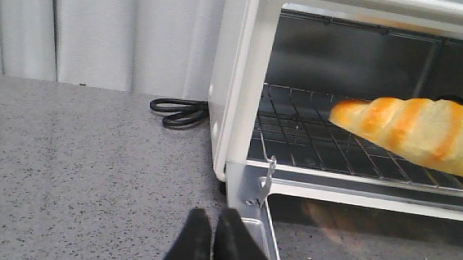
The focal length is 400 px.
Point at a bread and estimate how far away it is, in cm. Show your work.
Position in the image: (432, 133)
Edges: (401, 155), (415, 98)
Size in pixels = √((415 − 401)² + (155 − 98)²) = 59 px
Actual size ≈ 5.2 cm
Depth = focal length × actual size / size in pixels = 400 × 5.2 / 59 = 35.3 cm
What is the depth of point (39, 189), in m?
0.356
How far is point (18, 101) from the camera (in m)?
0.521
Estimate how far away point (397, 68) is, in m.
0.522
